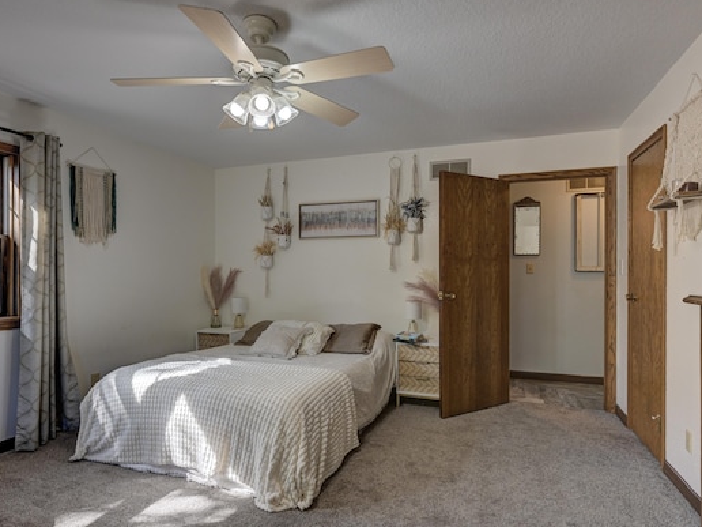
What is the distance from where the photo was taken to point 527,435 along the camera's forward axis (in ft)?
10.1

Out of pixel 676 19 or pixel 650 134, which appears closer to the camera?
pixel 676 19

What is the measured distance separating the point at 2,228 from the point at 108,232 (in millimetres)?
772

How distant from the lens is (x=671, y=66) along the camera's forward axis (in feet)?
8.04

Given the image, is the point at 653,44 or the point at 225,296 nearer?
the point at 653,44

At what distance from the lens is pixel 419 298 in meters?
4.06

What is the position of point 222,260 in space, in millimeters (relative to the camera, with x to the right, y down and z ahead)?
(-1521, -30, 4934)

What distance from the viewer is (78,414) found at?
3106mm

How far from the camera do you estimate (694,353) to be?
214 centimetres

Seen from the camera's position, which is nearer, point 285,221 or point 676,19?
point 676,19

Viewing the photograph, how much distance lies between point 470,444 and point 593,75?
2533 mm

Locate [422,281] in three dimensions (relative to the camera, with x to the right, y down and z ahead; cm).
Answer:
(70, 18, 412)

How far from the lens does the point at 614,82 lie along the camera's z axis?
8.77 feet

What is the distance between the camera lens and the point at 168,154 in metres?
4.29

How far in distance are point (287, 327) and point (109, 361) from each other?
1.54 metres

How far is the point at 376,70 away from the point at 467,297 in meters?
2.29

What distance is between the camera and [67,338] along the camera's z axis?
310 cm

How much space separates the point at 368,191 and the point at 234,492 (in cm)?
301

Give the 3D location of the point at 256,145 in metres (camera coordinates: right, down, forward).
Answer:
(-0.91, -1.13, 4.02)

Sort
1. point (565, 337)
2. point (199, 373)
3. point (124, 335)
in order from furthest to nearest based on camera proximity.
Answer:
point (565, 337)
point (124, 335)
point (199, 373)

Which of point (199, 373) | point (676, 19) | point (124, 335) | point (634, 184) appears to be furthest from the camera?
point (124, 335)

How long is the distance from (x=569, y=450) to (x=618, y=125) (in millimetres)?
2622

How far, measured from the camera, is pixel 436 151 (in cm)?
415
